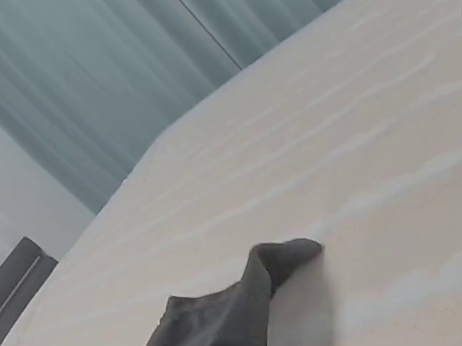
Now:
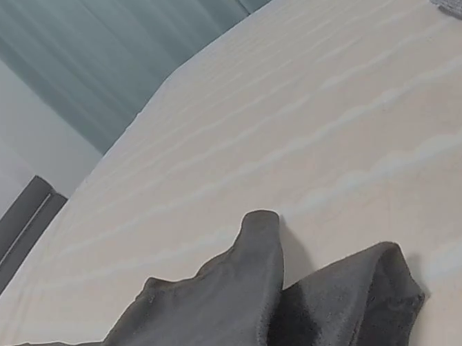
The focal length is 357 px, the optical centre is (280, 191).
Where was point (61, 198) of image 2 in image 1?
[51, 260]
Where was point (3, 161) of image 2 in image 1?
out of view
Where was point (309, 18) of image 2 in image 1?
[311, 80]
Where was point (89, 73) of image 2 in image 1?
[78, 131]
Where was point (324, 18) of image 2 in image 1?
[331, 83]
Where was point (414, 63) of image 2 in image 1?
out of view
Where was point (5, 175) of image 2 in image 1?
out of view
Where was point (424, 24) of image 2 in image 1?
out of view
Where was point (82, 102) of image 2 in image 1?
[72, 161]
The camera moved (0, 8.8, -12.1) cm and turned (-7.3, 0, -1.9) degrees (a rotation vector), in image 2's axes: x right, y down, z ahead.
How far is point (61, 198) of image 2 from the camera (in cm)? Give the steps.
Match in image 1: (51, 260)
Lens distortion: too large to triangulate
Depth by eye ≈ 222.5 cm
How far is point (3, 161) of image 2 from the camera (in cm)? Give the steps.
Match in image 1: out of view, so can't triangulate
Depth by eye ≈ 201.0 cm
